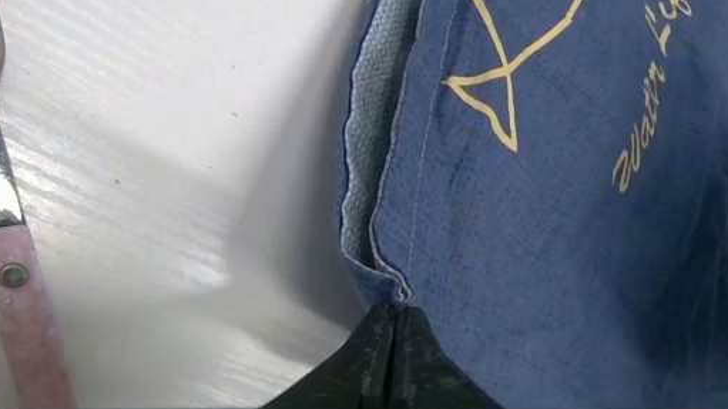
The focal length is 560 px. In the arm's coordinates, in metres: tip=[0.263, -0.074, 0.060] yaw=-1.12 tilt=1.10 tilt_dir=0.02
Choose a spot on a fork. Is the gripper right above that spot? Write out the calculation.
Fork: at (4, 244)
Going straight down, the gripper lands at: (301, 310)
Offset right in the image ≈ -0.084 m
Offset up in the image ≈ 0.019 m
Image right, in the arm's axes = (cos(yaw), sin(yaw)) = (cos(-1.12), sin(-1.12)) = (0.436, -0.900)
Image up, in the arm's axes = (-sin(yaw), cos(yaw)) = (0.900, 0.436)
Move = offset right · image right + offset up · image up = -0.084 · (0.436, -0.900) + 0.019 · (0.900, 0.436) = (-0.020, 0.084) m
Goal = tip + move = (0.263, -0.074) + (-0.020, 0.084) = (0.243, 0.010) m
Distance to move = √((-0.020)² + 0.084²) = 0.086 m
Lined up (within 0.02 m)? 0.086 ≥ 0.02, so no
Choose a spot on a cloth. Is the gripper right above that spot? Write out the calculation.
Cloth: at (599, 180)
Going straight down, the gripper lands at: (301, 310)
Offset right in the image ≈ 0.162 m
Offset up in the image ≈ 0.062 m
Image right, in the arm's axes = (cos(yaw), sin(yaw)) = (cos(-1.12), sin(-1.12)) = (0.436, -0.900)
Image up, in the arm's axes = (-sin(yaw), cos(yaw)) = (0.900, 0.436)
Move = offset right · image right + offset up · image up = 0.162 · (0.436, -0.900) + 0.062 · (0.900, 0.436) = (0.126, -0.119) m
Goal = tip + move = (0.263, -0.074) + (0.126, -0.119) = (0.389, -0.193) m
Distance to move = √(0.126² + (-0.119)²) = 0.173 m
Lined up (within 0.02 m)? 0.173 ≥ 0.02, so no
